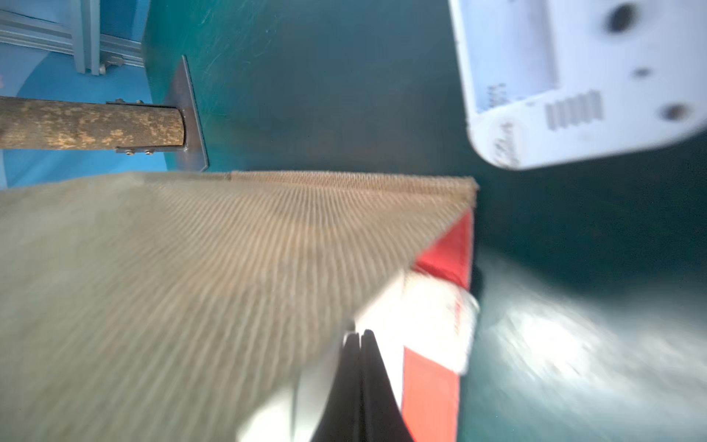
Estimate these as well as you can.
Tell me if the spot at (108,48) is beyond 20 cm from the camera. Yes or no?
yes
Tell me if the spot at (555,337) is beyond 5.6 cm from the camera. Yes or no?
yes
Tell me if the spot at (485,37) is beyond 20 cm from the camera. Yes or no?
no
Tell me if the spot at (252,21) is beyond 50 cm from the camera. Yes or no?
no
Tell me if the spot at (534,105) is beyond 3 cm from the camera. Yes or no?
yes
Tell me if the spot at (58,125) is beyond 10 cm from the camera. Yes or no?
yes
